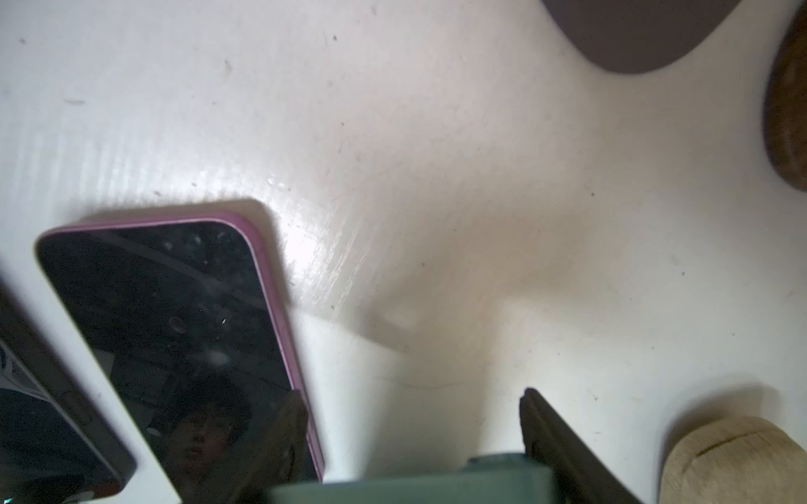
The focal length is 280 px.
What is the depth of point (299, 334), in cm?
12.3
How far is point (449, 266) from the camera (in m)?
0.119
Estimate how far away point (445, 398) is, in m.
0.143
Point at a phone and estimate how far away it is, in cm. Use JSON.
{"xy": [166, 291], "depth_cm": 10.2}
